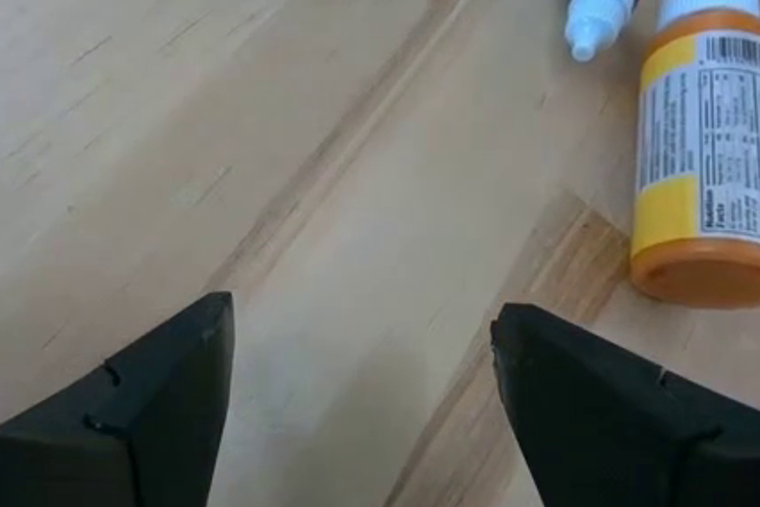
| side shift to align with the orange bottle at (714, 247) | right: 3.3 inches |
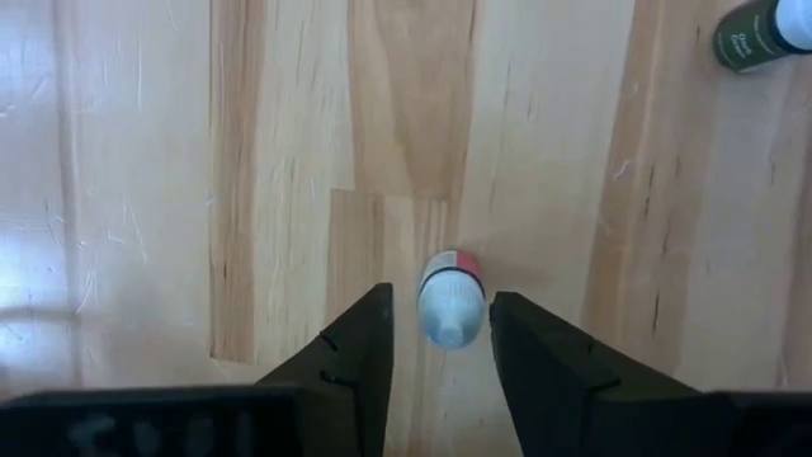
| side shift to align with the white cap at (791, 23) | right: 3.1 inches |
